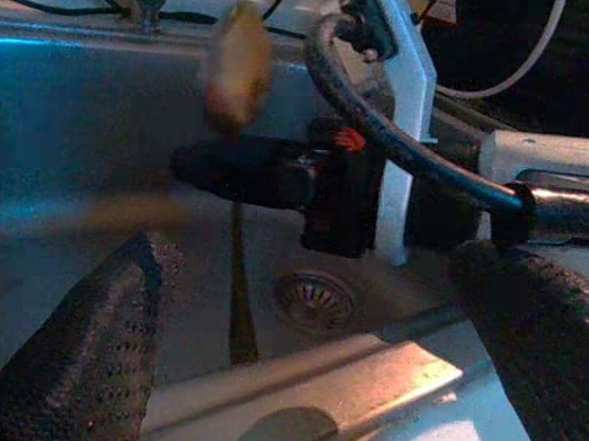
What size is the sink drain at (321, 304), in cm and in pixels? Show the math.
True size ≈ 7.4 cm
Endpoints: (279, 304), (353, 304)
Size in the image = 353 - 279 = 74 px
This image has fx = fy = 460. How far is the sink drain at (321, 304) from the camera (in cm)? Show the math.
Depth = focal length · true size / size in the image = 460 · 7.4 / 74 = 46.0 cm
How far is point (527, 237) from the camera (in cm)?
9.2
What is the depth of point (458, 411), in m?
0.126
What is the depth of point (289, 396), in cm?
11.8
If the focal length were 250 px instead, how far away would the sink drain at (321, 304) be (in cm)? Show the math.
Depth = focal length · true size / size in the image = 250 · 7.4 / 74 = 25.0 cm
